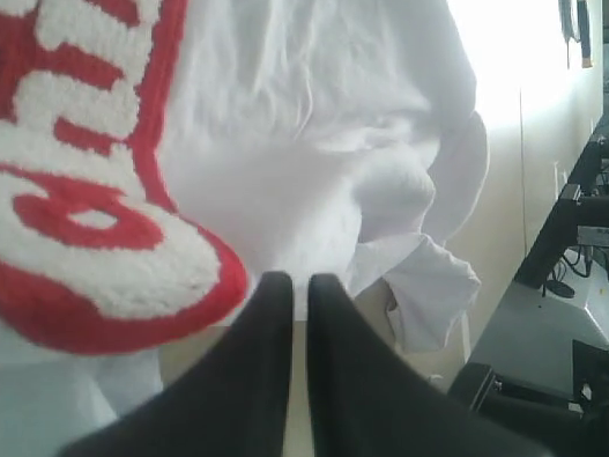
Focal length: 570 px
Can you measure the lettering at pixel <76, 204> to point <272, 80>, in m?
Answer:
~0.123 meters
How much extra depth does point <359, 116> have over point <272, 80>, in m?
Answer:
Depth difference is 0.067 meters.
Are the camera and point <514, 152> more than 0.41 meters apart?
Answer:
yes
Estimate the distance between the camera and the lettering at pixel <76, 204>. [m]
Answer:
Its depth is about 0.192 meters.
